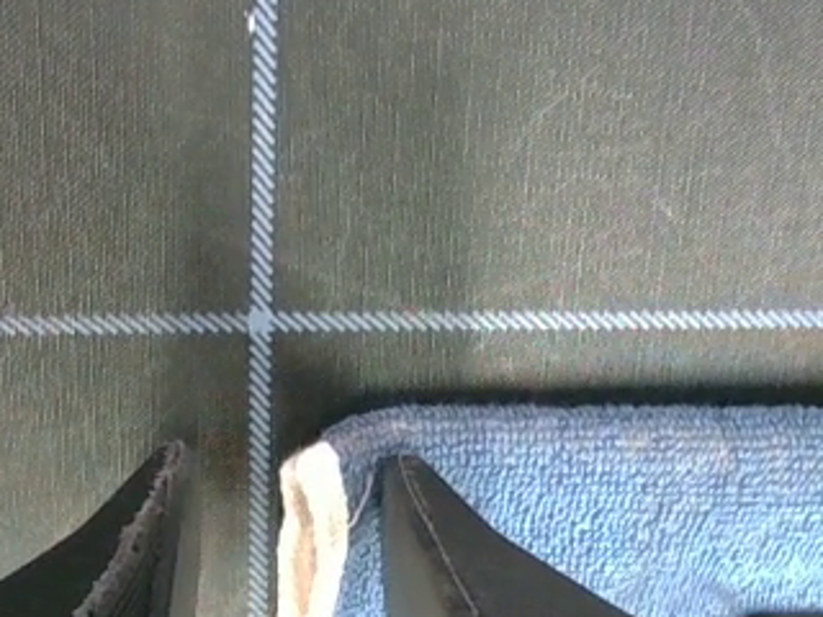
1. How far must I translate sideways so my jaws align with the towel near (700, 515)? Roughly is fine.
Right by 6 cm
